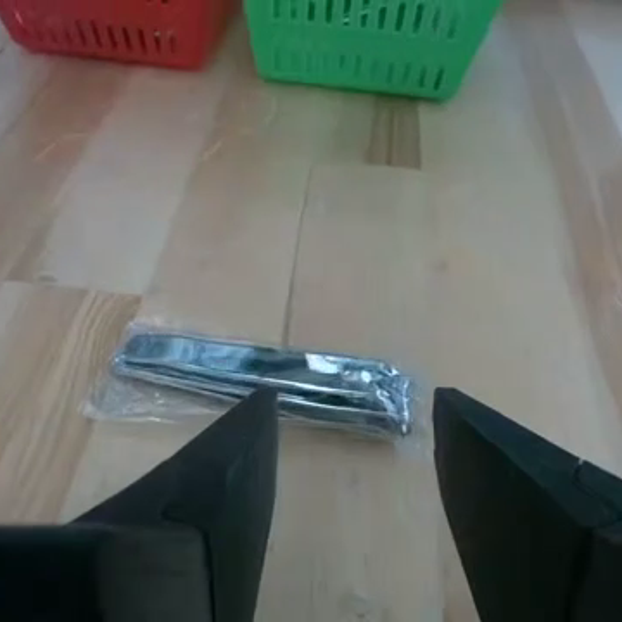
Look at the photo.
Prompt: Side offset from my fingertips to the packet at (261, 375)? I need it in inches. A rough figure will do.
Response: 1 to the left

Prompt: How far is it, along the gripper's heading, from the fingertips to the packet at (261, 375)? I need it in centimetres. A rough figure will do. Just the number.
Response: 4

